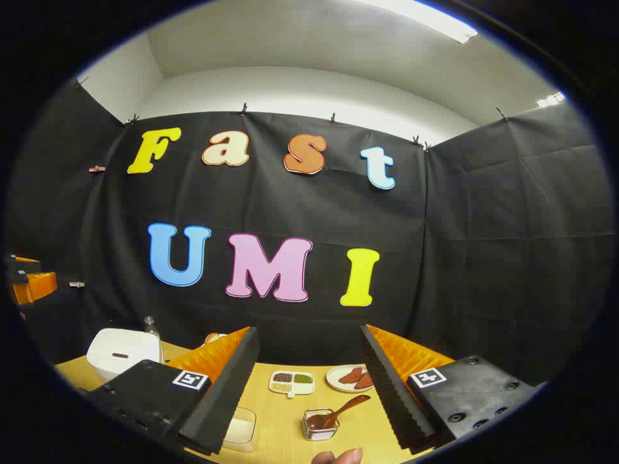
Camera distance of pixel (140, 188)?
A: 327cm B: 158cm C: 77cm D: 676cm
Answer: C
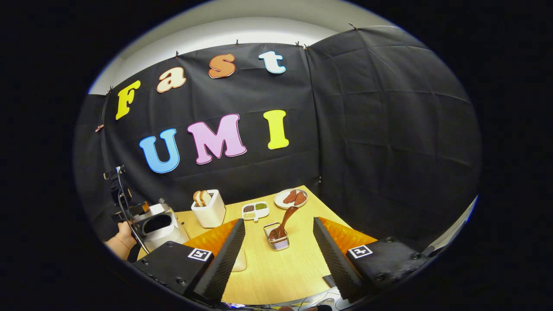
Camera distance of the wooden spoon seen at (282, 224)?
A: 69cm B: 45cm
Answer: B
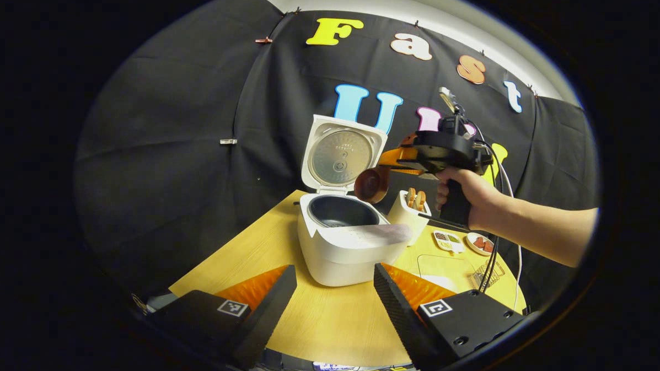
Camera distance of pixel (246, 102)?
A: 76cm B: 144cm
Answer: A
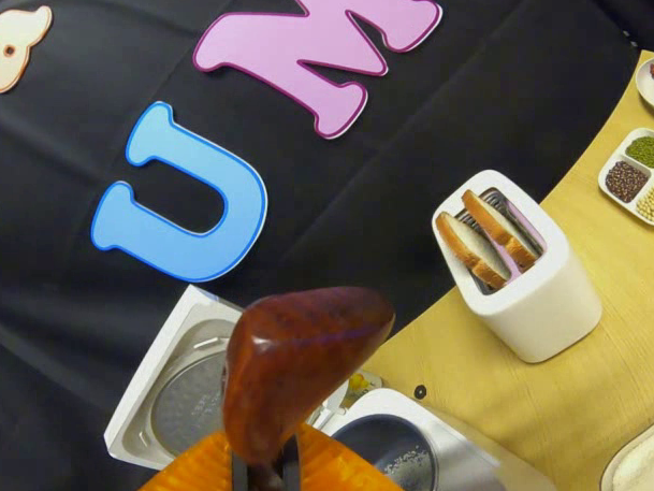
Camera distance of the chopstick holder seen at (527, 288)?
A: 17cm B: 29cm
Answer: B
